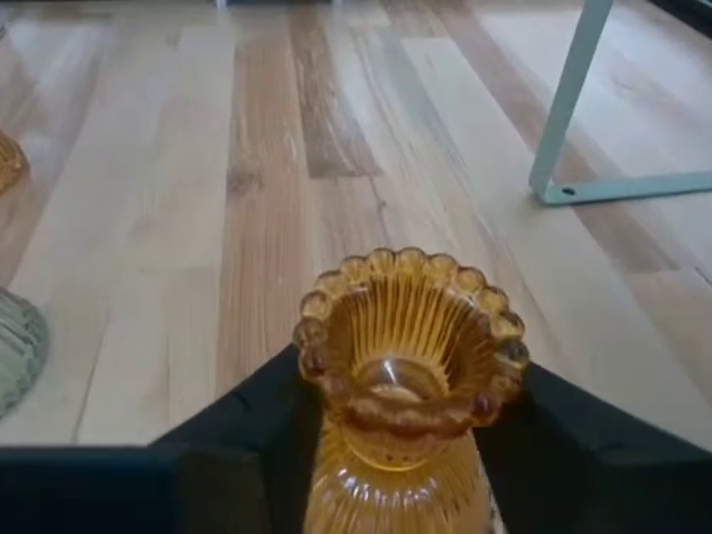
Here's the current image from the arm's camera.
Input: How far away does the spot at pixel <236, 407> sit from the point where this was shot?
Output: 2.7 inches
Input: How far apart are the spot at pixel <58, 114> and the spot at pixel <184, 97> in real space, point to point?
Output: 2.9 inches
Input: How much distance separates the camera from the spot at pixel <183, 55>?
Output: 13.8 inches
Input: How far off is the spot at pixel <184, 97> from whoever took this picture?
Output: 12.1 inches
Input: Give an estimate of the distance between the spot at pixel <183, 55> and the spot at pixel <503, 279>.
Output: 11.3 inches
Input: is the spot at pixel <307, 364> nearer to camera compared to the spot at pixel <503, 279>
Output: yep
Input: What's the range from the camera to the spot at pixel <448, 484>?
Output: 4.1 inches
